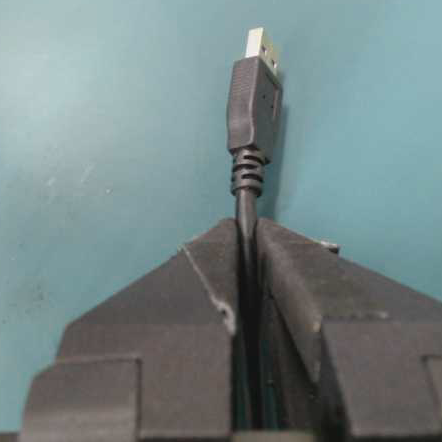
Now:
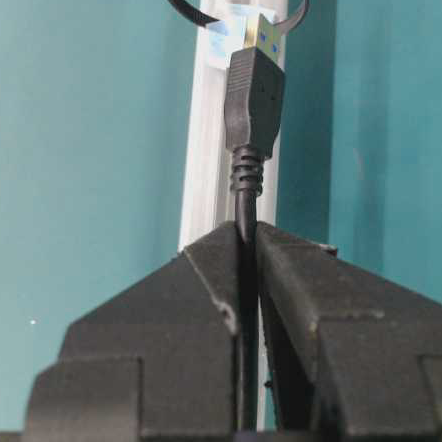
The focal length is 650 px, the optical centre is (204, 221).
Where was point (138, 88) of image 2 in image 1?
out of view
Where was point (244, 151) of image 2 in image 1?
moved
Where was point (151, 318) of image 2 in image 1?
on the gripper
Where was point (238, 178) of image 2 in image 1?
moved
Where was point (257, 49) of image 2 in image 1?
moved
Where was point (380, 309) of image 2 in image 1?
on the gripper
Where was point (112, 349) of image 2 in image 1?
on the gripper
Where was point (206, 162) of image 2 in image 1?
out of view
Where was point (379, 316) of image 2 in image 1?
on the gripper
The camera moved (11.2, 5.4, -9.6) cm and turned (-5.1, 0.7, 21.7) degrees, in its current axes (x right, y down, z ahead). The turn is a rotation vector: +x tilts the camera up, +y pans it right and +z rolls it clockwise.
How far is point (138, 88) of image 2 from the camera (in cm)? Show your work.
Match in image 1: out of view, so can't triangulate
Depth ≈ 24.2 cm
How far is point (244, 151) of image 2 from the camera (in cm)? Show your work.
Match in image 1: it moved, so can't triangulate
Depth ≈ 15.7 cm
